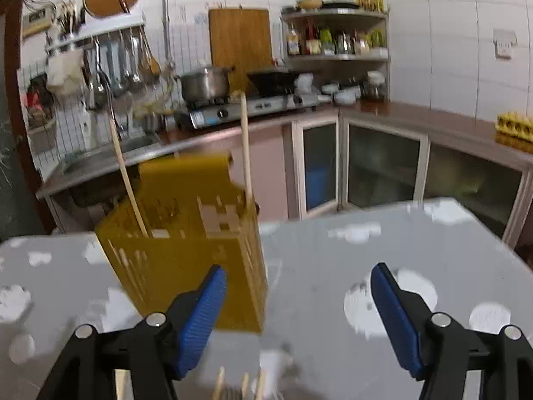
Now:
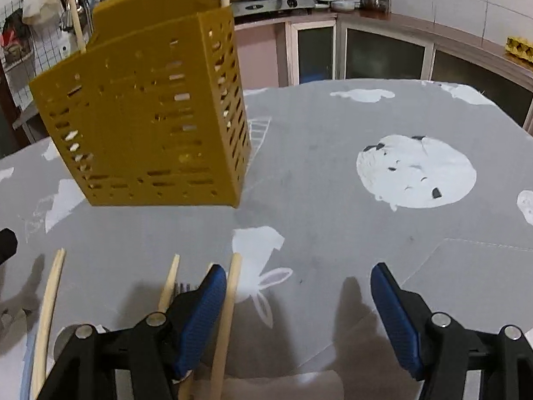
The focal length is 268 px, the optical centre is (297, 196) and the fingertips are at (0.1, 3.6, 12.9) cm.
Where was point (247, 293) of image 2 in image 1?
[270, 392]
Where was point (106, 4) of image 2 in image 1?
[150, 168]
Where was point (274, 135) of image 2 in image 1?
[285, 277]
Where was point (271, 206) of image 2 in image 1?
[284, 335]
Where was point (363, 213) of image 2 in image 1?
[345, 340]
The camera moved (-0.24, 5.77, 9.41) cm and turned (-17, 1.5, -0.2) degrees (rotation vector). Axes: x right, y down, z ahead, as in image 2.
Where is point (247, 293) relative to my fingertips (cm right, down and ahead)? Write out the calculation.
In image 1: (270, 392)
Lens distortion: too large to triangulate
Depth ≈ 13.9 cm
Right of the camera ≈ -2.8 cm
Down from the camera ≈ 5.4 cm
From the fingertips = (right, down, depth) - fingertips = (-2.8, 5.4, 13.9) - (0.1, 3.6, 12.9) = (-2.9, 1.8, 1.0) cm
Between the fingers? no
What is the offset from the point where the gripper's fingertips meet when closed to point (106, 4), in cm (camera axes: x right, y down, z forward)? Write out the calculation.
In image 1: (150, 168)
Lens distortion: too large to triangulate
Depth ≈ 13.5 cm
Right of the camera ≈ -16.0 cm
Down from the camera ≈ -16.0 cm
From the fingertips = (right, down, depth) - fingertips = (-16.0, -16.0, 13.5) - (0.1, 3.6, 12.9) = (-16.1, -19.6, 0.6) cm
Between the fingers? no
